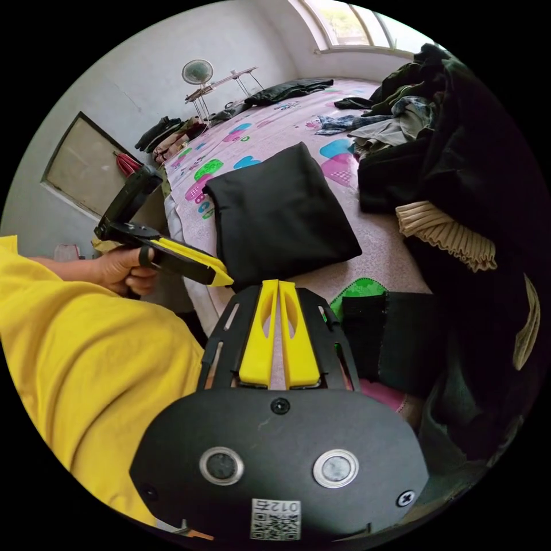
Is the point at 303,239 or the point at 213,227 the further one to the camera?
the point at 213,227

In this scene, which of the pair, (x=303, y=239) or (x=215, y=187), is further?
(x=215, y=187)

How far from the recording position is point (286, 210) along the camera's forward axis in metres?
0.26

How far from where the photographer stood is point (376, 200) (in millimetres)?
241

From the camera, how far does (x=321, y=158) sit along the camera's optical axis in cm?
35.4

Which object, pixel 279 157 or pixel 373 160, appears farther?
pixel 279 157

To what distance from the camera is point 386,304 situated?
20.2 centimetres

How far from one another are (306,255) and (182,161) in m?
1.13

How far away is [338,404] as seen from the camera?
0.141 feet

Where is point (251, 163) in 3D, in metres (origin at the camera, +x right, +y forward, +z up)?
(-0.084, 0.439, 0.386)

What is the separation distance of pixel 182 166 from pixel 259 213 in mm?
905

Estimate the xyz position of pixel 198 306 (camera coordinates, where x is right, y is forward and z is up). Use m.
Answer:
(-0.171, 0.322, -0.053)

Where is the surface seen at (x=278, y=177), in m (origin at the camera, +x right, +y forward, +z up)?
(0.004, 0.312, 0.232)

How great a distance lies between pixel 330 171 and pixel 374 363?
16.16 inches

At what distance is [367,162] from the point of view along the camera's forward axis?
24.8 cm

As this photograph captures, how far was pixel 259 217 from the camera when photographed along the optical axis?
27.9 cm

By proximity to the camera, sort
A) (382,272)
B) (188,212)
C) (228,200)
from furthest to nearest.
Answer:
(188,212), (228,200), (382,272)

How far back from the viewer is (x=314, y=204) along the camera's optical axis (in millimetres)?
245

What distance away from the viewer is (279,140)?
448 millimetres

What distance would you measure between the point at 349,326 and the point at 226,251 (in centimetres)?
23.7

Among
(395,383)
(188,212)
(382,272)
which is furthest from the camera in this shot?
(188,212)

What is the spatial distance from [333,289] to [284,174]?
268mm

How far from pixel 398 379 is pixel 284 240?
0.891 feet
